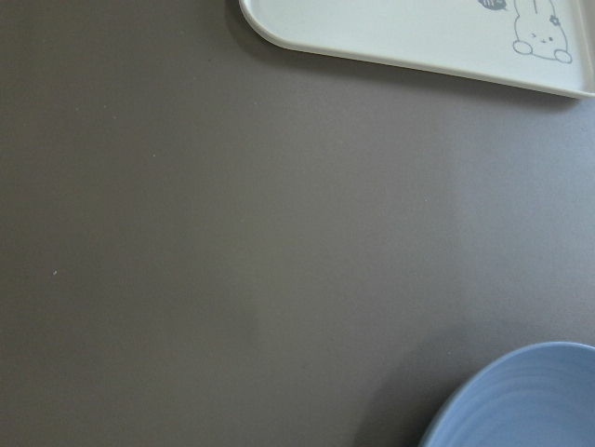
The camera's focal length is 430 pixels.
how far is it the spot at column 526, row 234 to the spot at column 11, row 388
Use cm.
31.9 centimetres

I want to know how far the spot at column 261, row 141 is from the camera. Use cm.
26.2 centimetres

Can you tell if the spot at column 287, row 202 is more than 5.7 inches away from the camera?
yep

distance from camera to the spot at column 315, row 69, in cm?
28.4 centimetres

